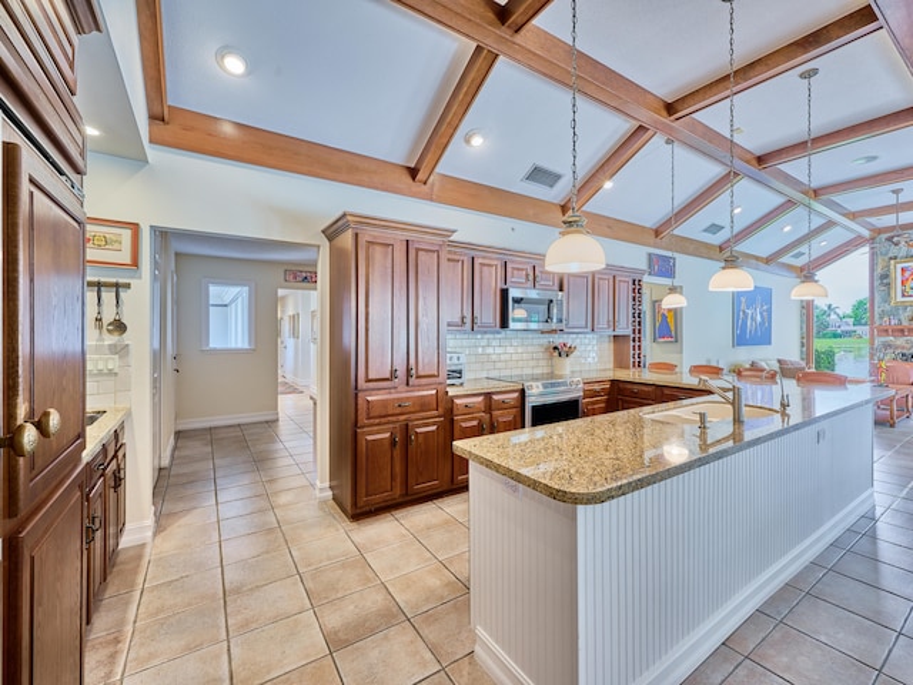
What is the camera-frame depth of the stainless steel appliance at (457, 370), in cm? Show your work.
Opposite edges: (455, 352), (455, 385)
Real size across the view ≈ 31.7 cm
Size in pixels = 385 - 352 = 33 px
Focal length ≈ 410 px
Distance from the camera = focal length × real size / size in pixels = 410 × 31.7 / 33 = 393.8 cm
